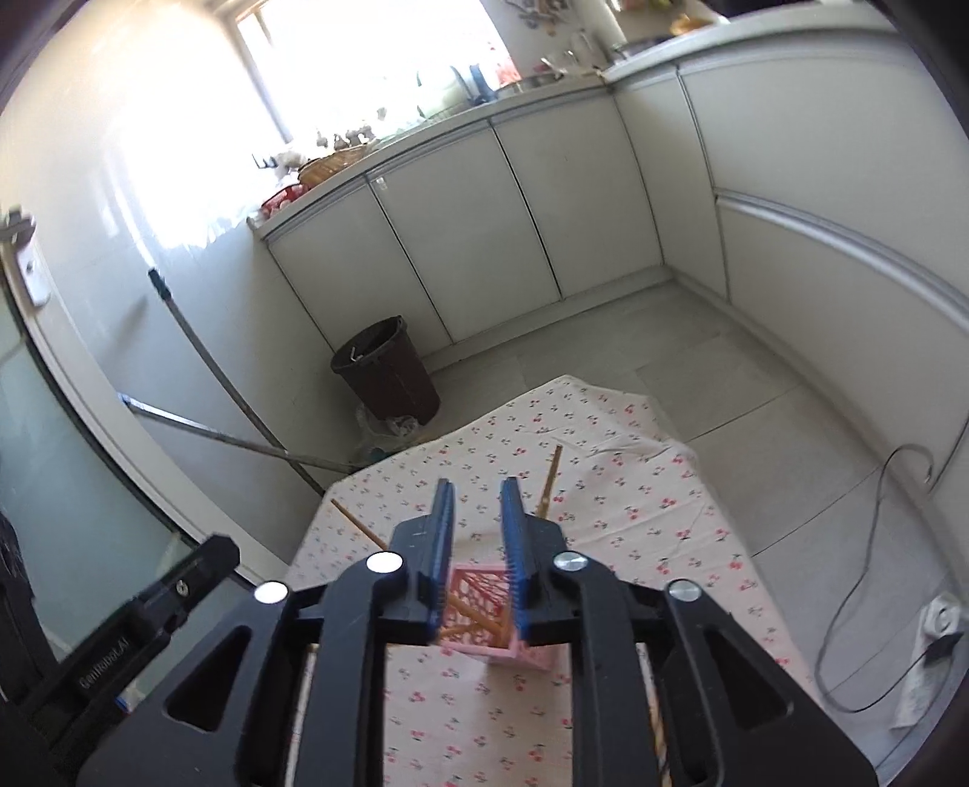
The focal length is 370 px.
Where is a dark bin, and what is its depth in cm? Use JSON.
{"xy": [378, 362], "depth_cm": 98.4}
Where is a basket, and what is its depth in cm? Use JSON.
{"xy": [324, 167], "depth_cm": 98.0}
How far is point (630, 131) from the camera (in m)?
0.857
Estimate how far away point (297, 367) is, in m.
1.016
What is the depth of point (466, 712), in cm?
26.6
